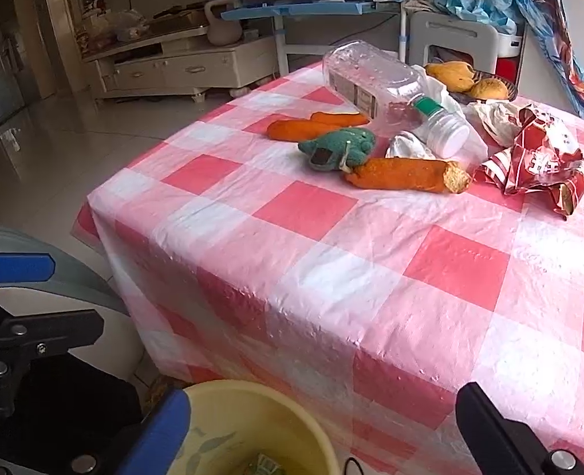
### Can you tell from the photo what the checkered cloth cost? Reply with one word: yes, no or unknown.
Unknown

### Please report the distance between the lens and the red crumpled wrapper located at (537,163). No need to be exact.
251 mm

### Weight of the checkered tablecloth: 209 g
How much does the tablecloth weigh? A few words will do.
209 g

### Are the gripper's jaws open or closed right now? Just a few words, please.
They are open.

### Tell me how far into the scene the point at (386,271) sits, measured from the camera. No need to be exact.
195 mm

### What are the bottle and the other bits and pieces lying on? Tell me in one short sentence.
They are on a table covered with a red-and-white checkered cloth.

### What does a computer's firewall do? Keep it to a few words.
Blocks unwanted network traffic

